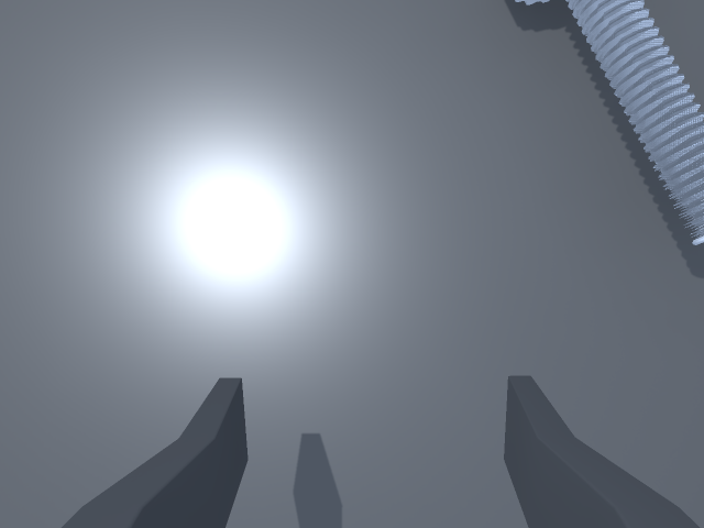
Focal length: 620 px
end effector tip to the bolt at (649, 95) distance ... 129mm
closer_to_gripper the surface at (356, 421) vs the surface at (616, 252) ... the surface at (356, 421)
fingertip-to-surface at (463, 175) distance ... 100mm
